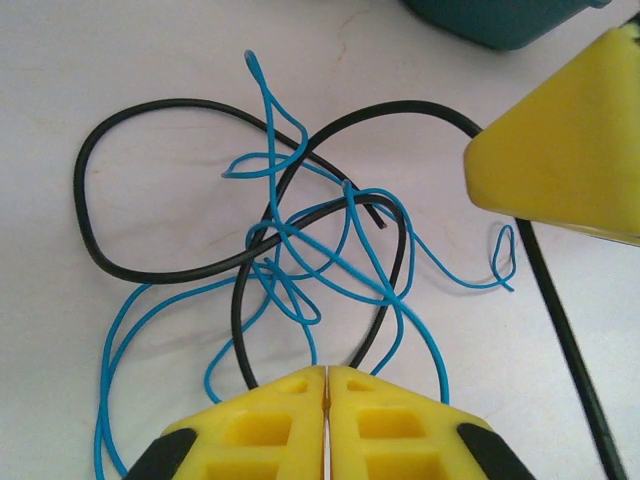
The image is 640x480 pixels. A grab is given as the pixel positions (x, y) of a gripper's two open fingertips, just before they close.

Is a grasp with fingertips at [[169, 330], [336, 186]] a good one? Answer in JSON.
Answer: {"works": false, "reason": "blocked"}

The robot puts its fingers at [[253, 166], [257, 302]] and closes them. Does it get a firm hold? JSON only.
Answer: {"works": false, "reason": "slips"}

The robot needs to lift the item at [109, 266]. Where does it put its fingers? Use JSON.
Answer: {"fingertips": [[198, 172], [306, 296]]}

